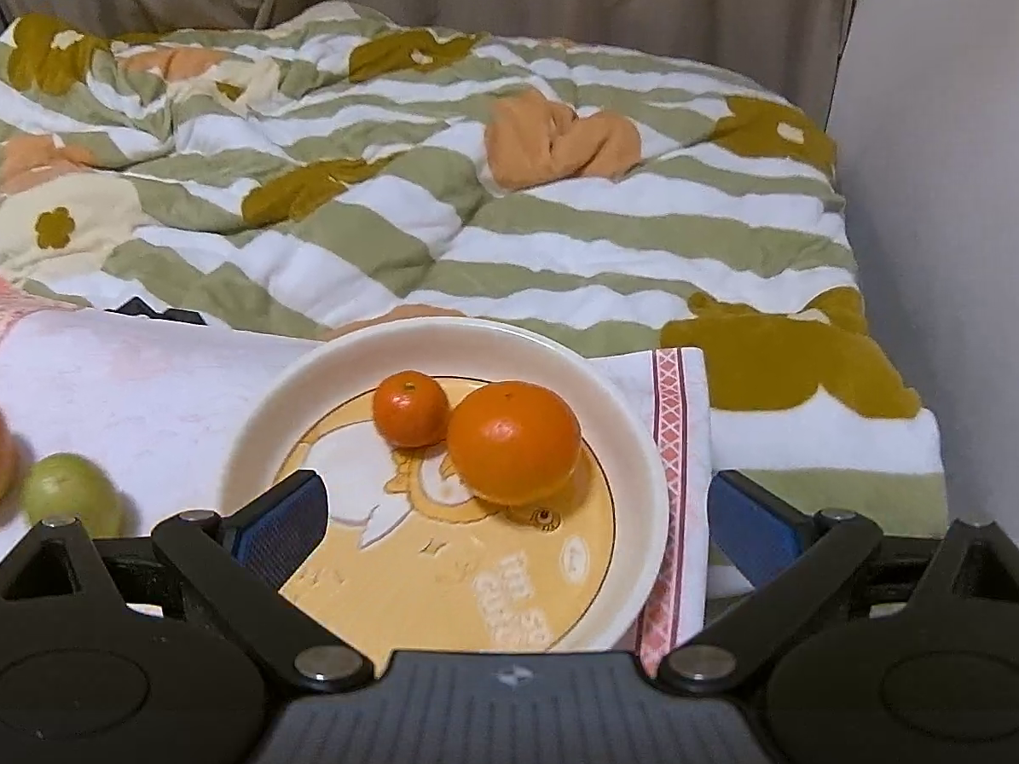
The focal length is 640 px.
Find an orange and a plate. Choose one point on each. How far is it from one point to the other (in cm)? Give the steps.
Orange: at (511, 436), depth ≈ 26.6 cm
Plate: at (416, 563), depth ≈ 26.9 cm
Difference in the image plane ≈ 7.3 cm
Depth difference = 26.9 - 26.6 = 0.3 cm
Distance = √(difference in the image plane² + depth difference²) = √(7.3² + 0.3²) = 7.3 cm
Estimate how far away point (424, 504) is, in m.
0.290
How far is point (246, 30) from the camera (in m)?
1.282
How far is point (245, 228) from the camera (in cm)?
74.6
